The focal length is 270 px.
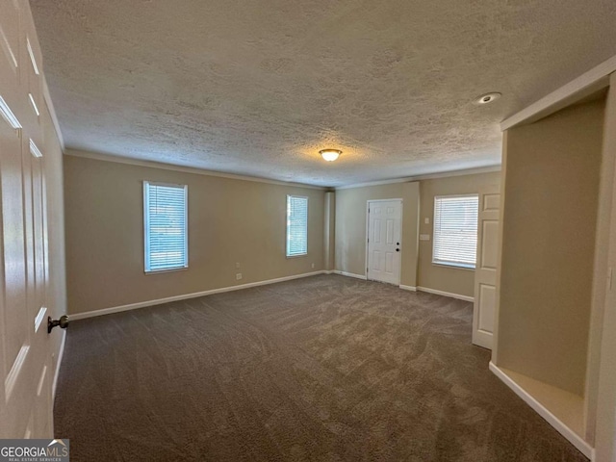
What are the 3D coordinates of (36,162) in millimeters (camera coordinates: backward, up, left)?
(-1032, 263, 1037)

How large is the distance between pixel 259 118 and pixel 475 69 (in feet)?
5.75

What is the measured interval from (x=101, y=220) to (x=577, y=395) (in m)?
5.87

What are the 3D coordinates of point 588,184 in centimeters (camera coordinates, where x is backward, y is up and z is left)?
(-215, 37, -223)

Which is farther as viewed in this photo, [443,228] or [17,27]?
[443,228]

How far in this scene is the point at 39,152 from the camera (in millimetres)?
1091

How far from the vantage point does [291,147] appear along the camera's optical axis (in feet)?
11.5

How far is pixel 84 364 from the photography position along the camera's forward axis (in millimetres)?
2742

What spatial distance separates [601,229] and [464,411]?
1618 millimetres

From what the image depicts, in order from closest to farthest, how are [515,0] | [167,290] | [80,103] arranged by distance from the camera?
1. [515,0]
2. [80,103]
3. [167,290]

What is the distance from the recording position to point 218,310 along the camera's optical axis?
4.41 meters

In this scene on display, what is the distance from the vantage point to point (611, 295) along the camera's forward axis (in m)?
1.57

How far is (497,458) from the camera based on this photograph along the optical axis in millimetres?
1723

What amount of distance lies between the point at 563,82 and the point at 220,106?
2.58 m

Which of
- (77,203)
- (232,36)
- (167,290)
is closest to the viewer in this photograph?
(232,36)

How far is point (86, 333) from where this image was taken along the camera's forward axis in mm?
3453

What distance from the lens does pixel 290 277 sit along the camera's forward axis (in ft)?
22.1

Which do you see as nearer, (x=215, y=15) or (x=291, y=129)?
(x=215, y=15)

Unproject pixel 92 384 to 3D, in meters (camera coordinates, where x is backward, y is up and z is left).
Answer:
(-2.42, -1.38, 1.93)

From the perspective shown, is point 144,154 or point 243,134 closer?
point 243,134

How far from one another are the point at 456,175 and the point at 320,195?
11.0 ft

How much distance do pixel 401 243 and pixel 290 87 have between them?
188 inches

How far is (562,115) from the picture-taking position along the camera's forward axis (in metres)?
2.26
